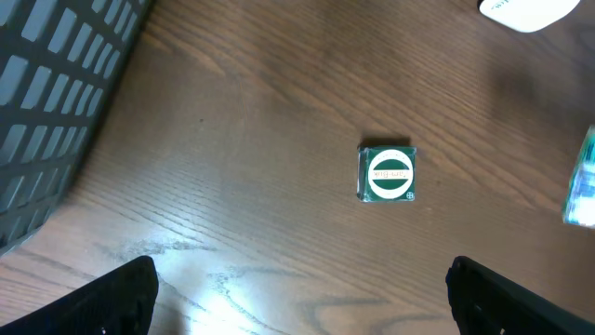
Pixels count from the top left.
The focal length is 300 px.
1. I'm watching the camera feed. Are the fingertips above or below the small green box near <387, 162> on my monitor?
In the image, the fingertips are below the small green box near <387, 162>.
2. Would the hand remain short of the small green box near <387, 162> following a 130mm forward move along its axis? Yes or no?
Yes.
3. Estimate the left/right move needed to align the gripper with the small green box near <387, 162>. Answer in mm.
Close to 100mm right.
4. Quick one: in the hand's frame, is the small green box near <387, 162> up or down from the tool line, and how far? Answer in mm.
Move 73mm down.
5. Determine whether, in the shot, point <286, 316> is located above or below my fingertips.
Point <286, 316> appears below the fingertips in the shot.
